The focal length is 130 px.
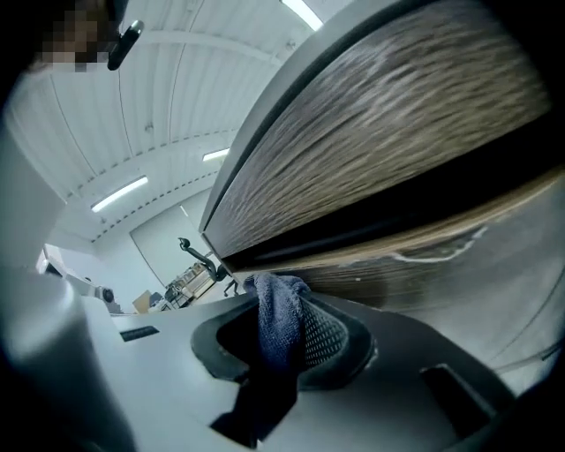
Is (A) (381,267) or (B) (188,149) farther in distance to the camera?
(B) (188,149)

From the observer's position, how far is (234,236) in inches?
5.31

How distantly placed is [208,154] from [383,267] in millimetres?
3479

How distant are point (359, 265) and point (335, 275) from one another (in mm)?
20

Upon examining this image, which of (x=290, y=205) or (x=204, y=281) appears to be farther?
(x=204, y=281)

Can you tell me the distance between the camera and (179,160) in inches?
97.76

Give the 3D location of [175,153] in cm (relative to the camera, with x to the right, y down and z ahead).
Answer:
(-209.3, -141.8, 199.1)

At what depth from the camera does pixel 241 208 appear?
103 millimetres

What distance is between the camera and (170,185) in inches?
118.88

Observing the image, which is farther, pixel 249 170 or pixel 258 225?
pixel 258 225

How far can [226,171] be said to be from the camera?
9.2 cm

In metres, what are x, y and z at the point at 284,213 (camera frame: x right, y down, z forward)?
(0.001, -0.008, 0.078)

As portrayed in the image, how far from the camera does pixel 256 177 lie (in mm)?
78

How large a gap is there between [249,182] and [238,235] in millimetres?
62

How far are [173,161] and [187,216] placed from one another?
1.752 meters

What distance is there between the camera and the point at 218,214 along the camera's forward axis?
0.134 meters

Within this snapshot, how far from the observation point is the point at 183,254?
3.281m

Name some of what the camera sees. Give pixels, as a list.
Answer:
- cabinet (398, 123)
